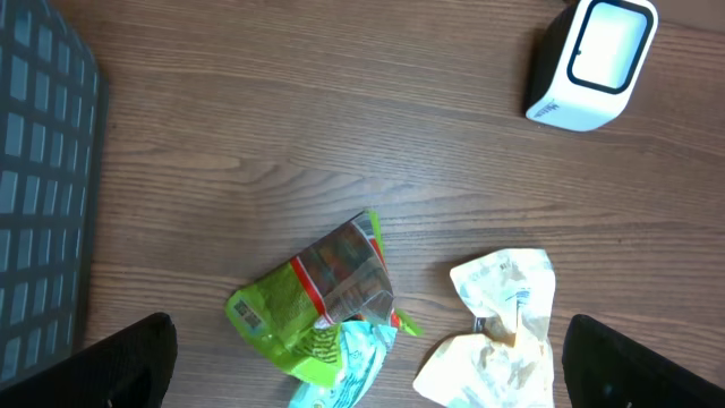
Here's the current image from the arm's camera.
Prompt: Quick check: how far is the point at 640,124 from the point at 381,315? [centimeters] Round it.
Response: about 41cm

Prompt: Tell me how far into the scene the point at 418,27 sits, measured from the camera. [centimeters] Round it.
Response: about 42cm

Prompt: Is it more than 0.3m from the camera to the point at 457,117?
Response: yes

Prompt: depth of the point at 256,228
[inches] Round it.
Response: about 15in

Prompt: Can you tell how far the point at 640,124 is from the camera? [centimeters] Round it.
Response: about 46cm

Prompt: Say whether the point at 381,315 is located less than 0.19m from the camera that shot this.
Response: no

